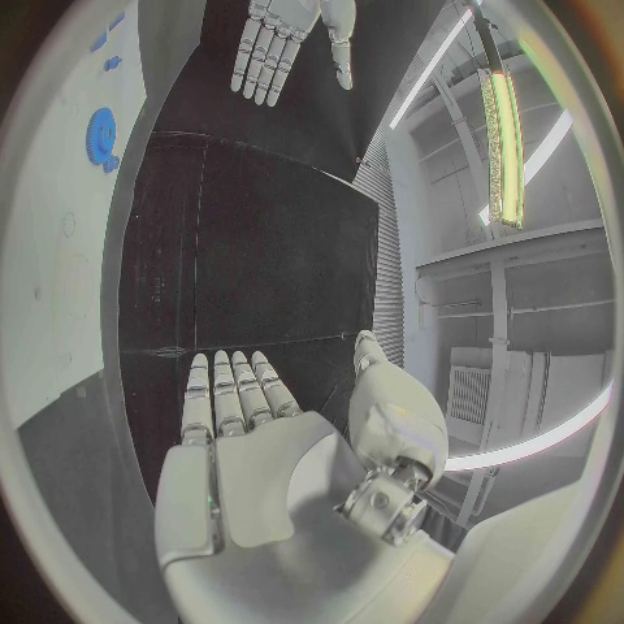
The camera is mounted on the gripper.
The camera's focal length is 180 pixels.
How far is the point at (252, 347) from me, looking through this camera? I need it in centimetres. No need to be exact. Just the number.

75

